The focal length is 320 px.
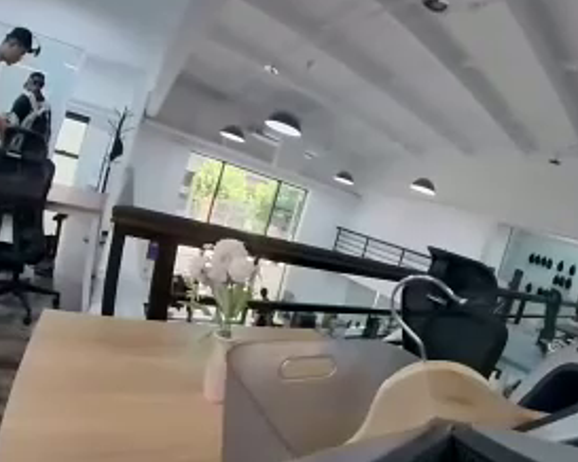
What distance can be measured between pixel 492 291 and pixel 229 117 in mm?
6786

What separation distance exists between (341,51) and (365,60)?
402mm

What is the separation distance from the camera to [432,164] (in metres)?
6.113

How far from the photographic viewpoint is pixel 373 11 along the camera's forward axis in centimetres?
352.0

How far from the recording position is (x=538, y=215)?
13.928 ft

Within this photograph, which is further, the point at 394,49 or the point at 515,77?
the point at 394,49

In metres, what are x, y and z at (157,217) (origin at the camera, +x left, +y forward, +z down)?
(0.384, 1.008, -0.043)

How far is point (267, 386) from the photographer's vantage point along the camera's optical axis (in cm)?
37.0

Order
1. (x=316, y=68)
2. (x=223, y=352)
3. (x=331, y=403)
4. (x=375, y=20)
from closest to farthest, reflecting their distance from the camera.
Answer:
(x=331, y=403) < (x=223, y=352) < (x=375, y=20) < (x=316, y=68)

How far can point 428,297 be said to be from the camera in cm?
101.4

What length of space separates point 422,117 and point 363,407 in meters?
5.867

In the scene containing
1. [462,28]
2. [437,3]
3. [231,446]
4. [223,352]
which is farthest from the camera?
[462,28]

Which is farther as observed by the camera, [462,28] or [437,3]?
[462,28]

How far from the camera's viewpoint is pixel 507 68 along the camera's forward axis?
10.779ft

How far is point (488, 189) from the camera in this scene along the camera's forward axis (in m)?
5.072

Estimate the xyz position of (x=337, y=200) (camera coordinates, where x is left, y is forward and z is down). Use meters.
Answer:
(-1.063, 7.400, -0.707)

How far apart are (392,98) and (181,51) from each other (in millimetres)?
3493

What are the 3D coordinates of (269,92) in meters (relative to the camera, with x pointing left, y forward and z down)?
(0.498, 6.581, -2.725)

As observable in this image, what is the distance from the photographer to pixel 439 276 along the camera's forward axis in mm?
962

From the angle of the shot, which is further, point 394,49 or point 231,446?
point 394,49

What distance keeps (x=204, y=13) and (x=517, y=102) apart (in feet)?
13.861

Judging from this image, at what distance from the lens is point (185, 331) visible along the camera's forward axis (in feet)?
3.007

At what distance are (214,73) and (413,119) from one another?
390.5 cm
